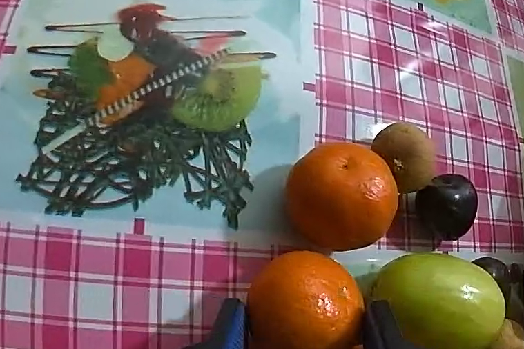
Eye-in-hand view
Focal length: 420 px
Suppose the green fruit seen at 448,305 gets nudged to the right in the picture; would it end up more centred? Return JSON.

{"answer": "no"}

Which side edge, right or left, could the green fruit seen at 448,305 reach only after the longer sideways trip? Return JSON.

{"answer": "left"}

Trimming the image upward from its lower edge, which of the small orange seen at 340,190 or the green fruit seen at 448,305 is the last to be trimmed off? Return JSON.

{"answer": "the small orange"}

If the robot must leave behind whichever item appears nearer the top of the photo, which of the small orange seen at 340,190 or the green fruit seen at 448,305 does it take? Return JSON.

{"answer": "the green fruit"}

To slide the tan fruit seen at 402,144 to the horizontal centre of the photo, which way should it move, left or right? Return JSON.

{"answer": "left"}

